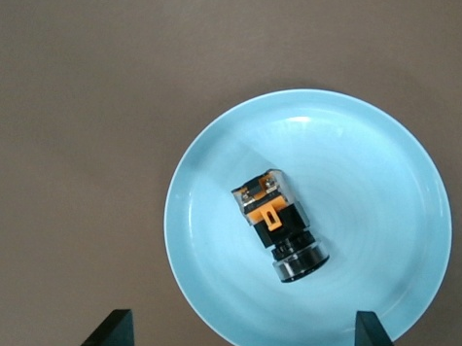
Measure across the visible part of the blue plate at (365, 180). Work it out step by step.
Actual size ≈ 18.5 cm
Edge pixels: (180, 287), (434, 166)
Size in pixels = √((434 - 180)² + (287 - 166)²) = 281 px
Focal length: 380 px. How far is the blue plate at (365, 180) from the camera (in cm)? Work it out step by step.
Distance = focal length × actual size / size in pixels = 380 × 18.5 / 281 = 25.0 cm
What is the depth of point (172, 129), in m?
0.27
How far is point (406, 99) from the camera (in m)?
0.24
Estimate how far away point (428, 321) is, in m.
0.26
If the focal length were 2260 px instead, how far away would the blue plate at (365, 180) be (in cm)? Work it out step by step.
Distance = focal length × actual size / size in pixels = 2260 × 18.5 / 281 = 148.8 cm
